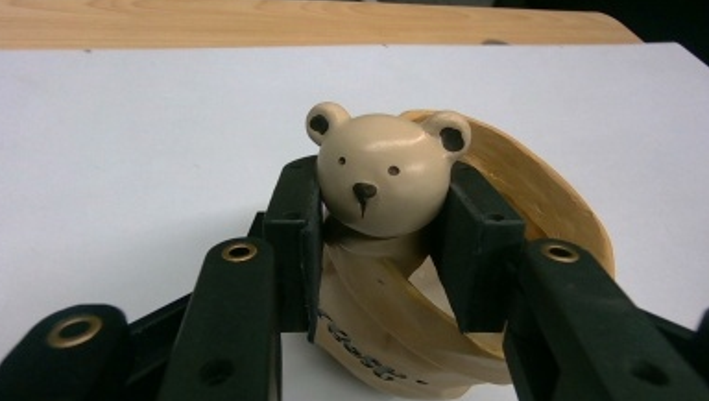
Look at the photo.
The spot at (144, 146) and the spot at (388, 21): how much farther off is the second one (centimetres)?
about 17.5 cm
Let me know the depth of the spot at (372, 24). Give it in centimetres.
about 36.6 cm
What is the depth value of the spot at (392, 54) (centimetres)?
about 31.1 cm
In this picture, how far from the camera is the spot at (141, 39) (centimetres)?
about 27.8 cm
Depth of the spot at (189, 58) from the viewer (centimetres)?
about 25.2 cm
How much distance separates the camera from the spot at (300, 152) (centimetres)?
about 22.8 cm
